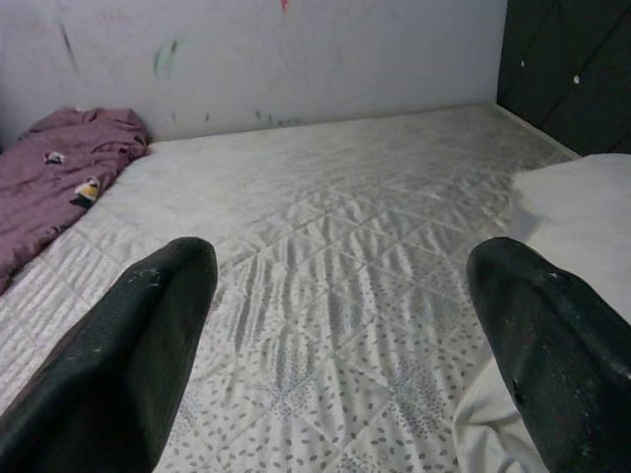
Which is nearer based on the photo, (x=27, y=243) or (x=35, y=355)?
(x=35, y=355)

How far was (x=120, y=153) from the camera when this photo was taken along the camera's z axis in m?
1.23

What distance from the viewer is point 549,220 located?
51.7cm

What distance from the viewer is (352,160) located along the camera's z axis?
108.6cm

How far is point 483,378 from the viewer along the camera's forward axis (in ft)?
1.22

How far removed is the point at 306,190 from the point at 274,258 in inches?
10.75

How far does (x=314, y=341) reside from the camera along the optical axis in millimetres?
560

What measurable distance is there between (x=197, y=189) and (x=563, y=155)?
912 mm

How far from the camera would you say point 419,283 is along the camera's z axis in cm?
64.1

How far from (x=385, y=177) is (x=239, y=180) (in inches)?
14.89

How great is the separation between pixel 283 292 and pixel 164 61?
102.3 centimetres

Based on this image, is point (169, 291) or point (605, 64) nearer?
point (169, 291)

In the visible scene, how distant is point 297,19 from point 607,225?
1.10m

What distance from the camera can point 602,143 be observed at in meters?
0.87

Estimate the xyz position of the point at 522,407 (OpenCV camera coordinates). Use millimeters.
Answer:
(41, 34, 80)

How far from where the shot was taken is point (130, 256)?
2.626 feet

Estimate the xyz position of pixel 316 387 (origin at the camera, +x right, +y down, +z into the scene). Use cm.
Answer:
(-0.2, 18.7, 49.6)

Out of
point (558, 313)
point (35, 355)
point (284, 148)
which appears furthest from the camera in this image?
point (284, 148)

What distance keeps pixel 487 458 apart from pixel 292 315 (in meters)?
0.32

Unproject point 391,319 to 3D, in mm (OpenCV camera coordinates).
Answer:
(106, 120, 580)

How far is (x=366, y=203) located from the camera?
0.88 metres

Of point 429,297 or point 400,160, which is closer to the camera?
point 429,297

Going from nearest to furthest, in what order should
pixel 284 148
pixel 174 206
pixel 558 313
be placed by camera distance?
pixel 558 313
pixel 174 206
pixel 284 148
